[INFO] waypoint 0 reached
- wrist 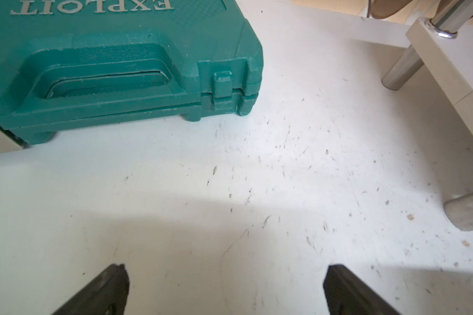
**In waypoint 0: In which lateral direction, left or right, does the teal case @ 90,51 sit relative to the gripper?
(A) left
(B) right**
(A) left

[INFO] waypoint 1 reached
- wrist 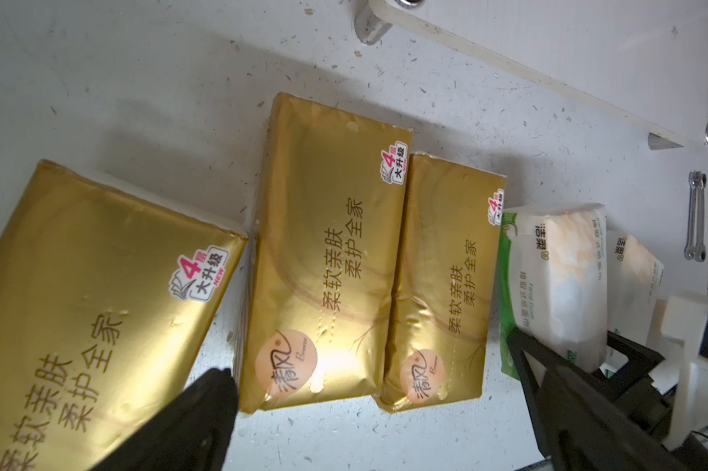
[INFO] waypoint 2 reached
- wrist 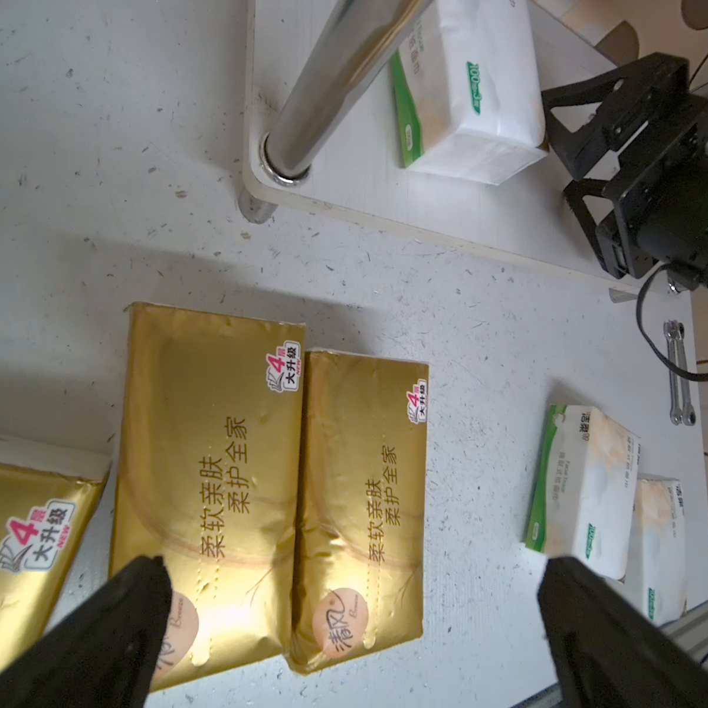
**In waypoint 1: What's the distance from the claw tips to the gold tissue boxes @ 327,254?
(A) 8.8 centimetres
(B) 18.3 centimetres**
(A) 8.8 centimetres

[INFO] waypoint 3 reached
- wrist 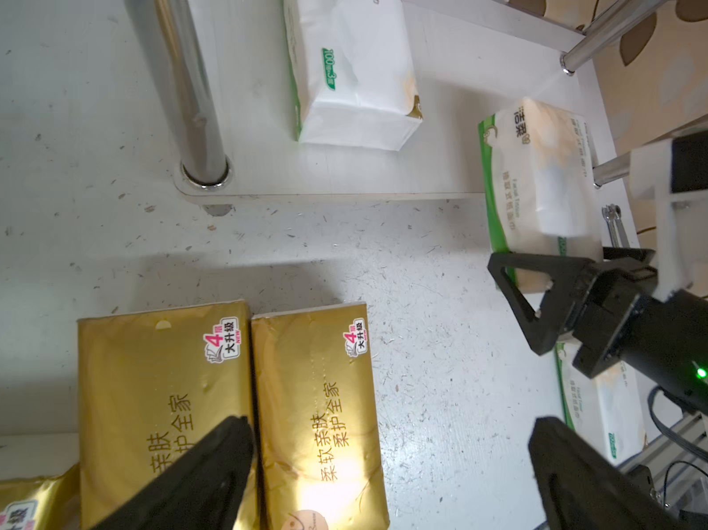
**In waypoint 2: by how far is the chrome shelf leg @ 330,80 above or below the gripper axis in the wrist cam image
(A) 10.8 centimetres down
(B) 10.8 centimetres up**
(B) 10.8 centimetres up

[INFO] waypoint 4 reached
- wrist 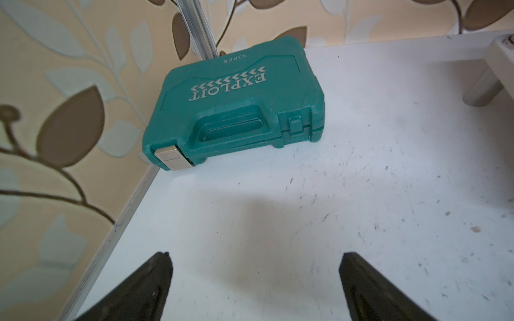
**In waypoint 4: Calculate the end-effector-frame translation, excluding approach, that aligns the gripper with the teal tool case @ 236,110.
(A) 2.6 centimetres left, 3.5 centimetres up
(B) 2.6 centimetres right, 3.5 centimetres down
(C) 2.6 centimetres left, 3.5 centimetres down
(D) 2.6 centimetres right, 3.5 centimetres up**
(A) 2.6 centimetres left, 3.5 centimetres up

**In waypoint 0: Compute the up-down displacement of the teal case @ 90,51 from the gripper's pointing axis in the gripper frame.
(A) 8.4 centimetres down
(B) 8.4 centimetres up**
(B) 8.4 centimetres up

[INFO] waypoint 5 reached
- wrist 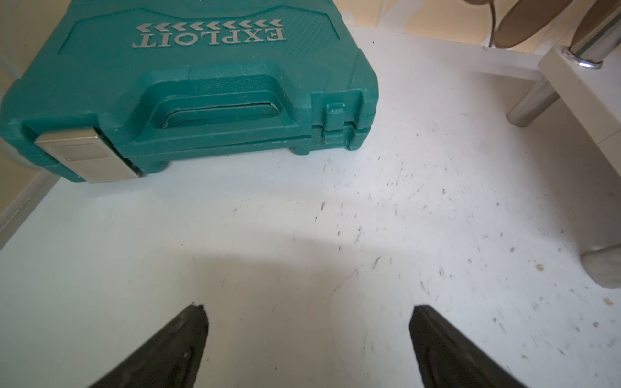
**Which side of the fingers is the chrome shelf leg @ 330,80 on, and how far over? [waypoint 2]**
1.0 centimetres left.

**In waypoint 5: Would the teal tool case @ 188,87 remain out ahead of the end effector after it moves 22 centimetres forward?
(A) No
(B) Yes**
(A) No

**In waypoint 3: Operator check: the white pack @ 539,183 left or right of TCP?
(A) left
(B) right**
(B) right

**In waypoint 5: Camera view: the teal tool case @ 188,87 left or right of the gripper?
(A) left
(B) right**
(A) left

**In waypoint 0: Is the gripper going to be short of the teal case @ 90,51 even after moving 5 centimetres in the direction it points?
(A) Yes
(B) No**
(A) Yes

